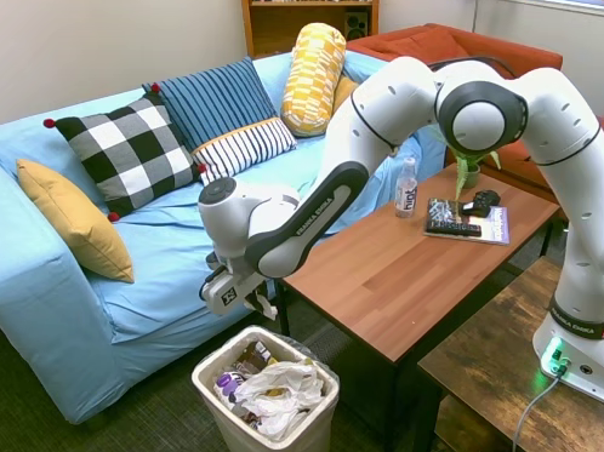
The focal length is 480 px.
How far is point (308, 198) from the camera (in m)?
0.75
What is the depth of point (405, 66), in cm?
70.6
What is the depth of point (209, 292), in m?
0.89
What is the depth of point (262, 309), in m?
1.04
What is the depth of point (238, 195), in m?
0.81
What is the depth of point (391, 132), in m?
0.73
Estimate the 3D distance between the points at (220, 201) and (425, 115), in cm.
36.2
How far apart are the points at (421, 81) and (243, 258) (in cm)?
44.8
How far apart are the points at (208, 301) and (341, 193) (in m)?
0.36
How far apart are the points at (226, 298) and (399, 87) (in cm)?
51.6
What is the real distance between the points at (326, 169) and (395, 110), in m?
0.14
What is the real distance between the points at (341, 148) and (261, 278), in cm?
37.9
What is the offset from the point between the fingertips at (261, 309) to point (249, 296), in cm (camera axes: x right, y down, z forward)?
-0.9, -4.1, -7.1
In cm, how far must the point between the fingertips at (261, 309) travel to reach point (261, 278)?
10.9
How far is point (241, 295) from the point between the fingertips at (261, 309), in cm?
11.4
